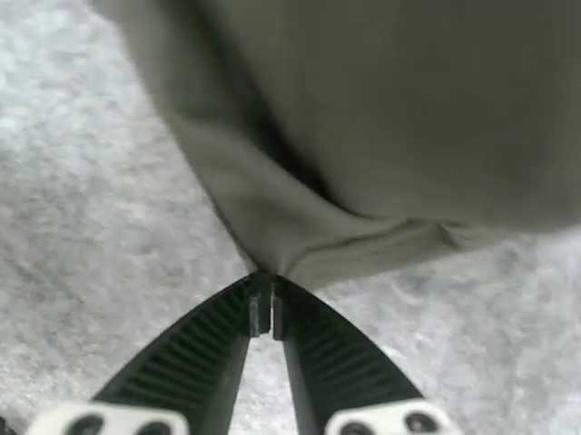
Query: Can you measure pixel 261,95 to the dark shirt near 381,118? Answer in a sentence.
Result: The actual distance between pixel 261,95 and the dark shirt near 381,118 is close to 33 mm.
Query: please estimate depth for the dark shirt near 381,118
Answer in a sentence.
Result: The camera depth at the dark shirt near 381,118 is 109 mm.
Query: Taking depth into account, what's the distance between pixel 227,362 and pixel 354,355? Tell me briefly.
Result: Between pixel 227,362 and pixel 354,355, the distance is 30 mm.
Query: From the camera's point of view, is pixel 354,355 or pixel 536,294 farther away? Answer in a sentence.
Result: In this photo, of pixel 536,294 and pixel 354,355, the more distant one is pixel 536,294.
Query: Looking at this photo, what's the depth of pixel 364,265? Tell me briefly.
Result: The photo places pixel 364,265 at a depth of 134 mm.
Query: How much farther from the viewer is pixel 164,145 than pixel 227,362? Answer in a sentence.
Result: Measured from the camera, pixel 164,145 sits behind pixel 227,362 by 27 mm.
